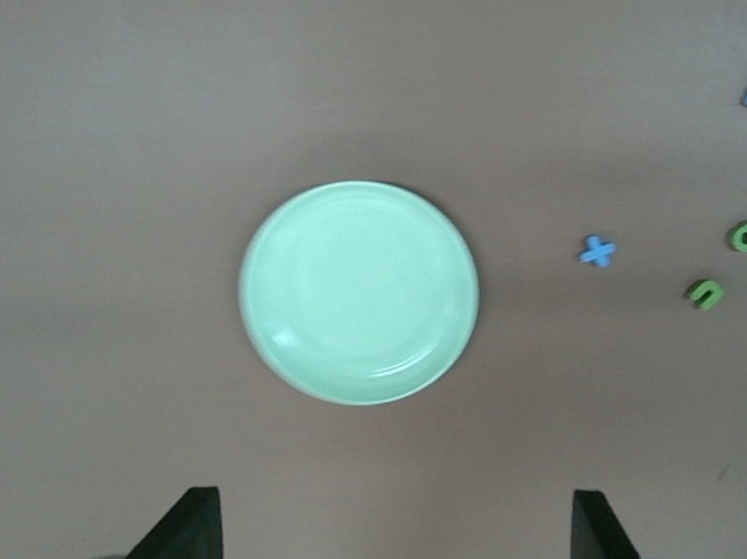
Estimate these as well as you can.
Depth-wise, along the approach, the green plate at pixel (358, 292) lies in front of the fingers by 37.2 cm.
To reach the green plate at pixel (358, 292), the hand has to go left.
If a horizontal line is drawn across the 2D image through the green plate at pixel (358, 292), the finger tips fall below it.
